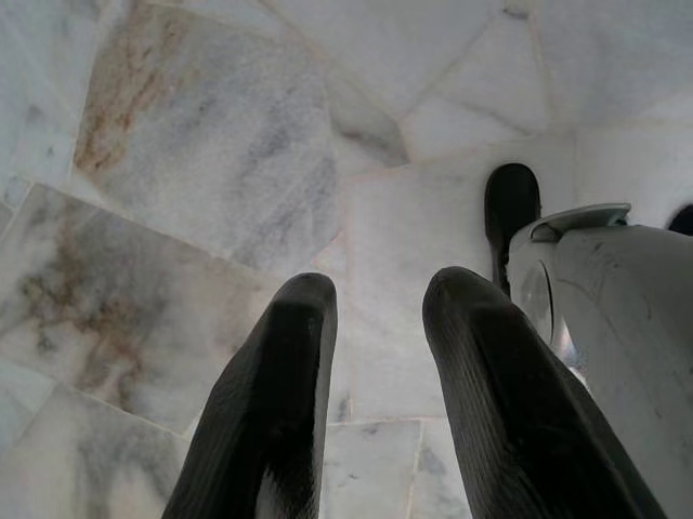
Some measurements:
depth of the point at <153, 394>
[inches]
30.0 inches
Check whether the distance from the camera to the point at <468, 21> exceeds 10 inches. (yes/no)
yes
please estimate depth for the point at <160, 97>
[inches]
26.1 inches
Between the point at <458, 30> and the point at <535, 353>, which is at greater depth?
the point at <458, 30>
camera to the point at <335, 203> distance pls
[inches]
25.5 inches
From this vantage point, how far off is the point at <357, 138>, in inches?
24.7 inches
